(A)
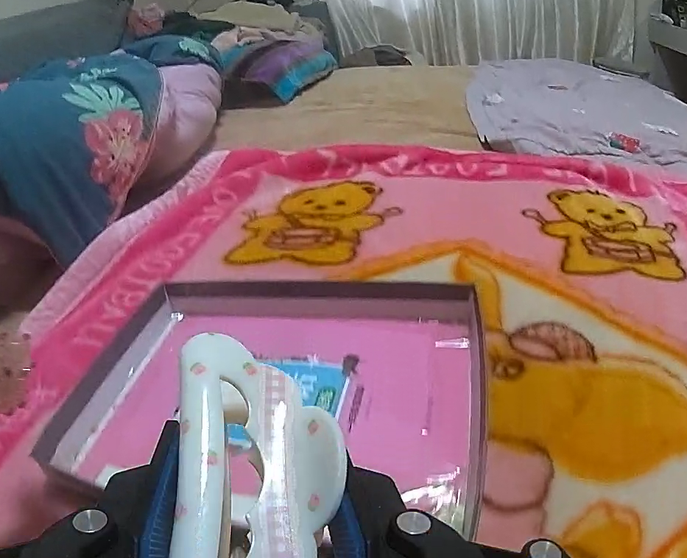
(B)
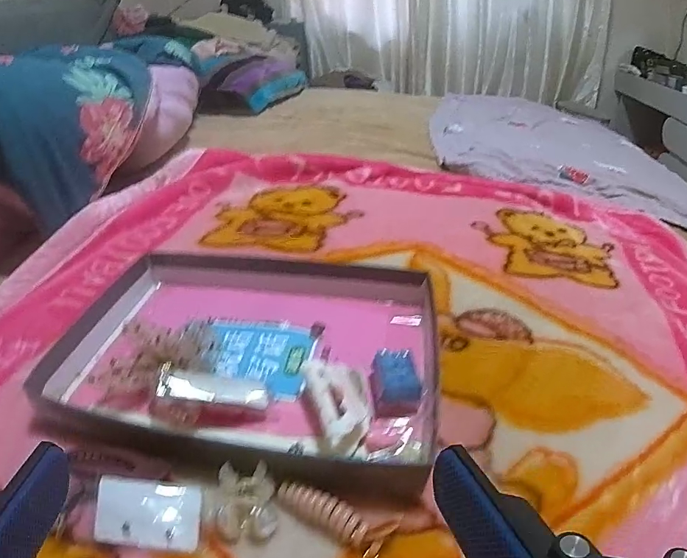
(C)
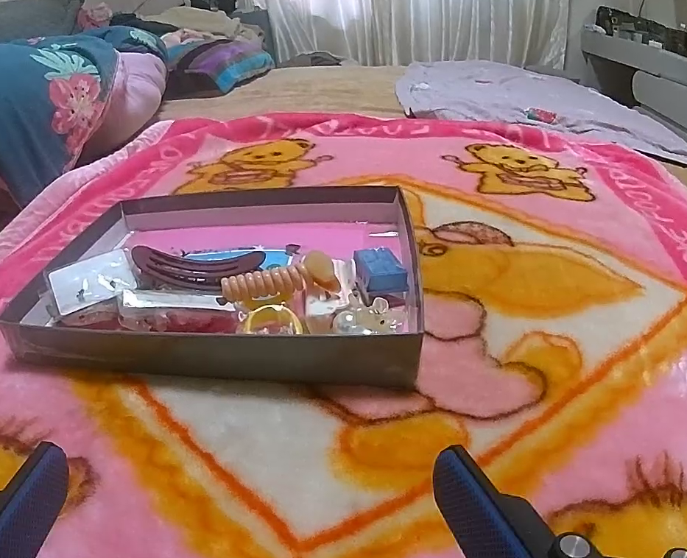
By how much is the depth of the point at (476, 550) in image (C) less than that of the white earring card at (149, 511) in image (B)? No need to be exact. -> 0.13 m
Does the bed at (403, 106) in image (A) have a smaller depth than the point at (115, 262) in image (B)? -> no
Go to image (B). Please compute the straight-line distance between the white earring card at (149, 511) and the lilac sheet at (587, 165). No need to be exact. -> 1.06 m
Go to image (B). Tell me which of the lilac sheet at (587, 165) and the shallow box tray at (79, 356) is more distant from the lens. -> the lilac sheet
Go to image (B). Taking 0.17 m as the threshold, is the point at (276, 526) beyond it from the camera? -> yes
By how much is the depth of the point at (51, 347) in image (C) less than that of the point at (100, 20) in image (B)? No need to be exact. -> 1.35 m
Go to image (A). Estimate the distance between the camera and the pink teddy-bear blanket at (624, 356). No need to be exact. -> 0.33 m
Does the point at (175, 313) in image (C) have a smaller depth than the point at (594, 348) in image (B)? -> yes
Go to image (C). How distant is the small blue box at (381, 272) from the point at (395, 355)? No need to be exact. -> 0.08 m
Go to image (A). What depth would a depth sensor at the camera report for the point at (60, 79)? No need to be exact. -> 0.55 m
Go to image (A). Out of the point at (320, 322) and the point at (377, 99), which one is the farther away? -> the point at (377, 99)
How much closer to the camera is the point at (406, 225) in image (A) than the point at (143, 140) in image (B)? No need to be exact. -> 0.23 m
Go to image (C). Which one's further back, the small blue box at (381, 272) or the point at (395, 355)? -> the small blue box at (381, 272)
